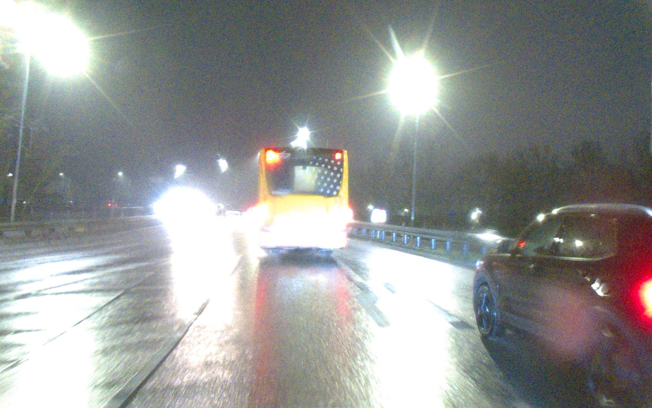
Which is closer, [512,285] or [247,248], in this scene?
[512,285]

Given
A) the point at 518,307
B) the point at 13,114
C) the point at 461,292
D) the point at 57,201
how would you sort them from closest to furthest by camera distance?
1. the point at 518,307
2. the point at 461,292
3. the point at 13,114
4. the point at 57,201

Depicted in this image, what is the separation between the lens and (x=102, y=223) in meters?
30.7

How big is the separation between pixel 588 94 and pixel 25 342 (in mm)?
9359

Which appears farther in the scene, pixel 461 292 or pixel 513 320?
pixel 461 292

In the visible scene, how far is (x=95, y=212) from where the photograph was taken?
37370mm

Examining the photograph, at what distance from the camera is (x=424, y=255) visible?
18.3 metres

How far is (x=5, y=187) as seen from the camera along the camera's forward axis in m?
31.3

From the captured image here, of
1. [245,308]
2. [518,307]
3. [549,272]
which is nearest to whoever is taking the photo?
[549,272]

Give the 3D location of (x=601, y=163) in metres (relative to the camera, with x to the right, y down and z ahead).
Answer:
(4.89, -0.68, 9.83)

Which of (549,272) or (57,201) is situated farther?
(57,201)

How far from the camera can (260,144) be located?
49.0 ft

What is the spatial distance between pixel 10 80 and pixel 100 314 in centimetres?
1964

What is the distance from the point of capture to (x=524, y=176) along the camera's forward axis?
5332cm

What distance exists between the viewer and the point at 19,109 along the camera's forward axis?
2288cm

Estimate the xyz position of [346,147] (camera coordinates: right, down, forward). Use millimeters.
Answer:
(567, -1449, 15079)

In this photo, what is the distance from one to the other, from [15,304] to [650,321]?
8.19m

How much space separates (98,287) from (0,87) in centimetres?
1697

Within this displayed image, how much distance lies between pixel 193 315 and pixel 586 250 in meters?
5.09

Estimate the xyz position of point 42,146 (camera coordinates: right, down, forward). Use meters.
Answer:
(-15.63, -3.01, 30.91)

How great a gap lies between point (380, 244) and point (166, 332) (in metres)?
16.8

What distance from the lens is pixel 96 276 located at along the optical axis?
1176cm

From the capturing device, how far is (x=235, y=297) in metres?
9.24
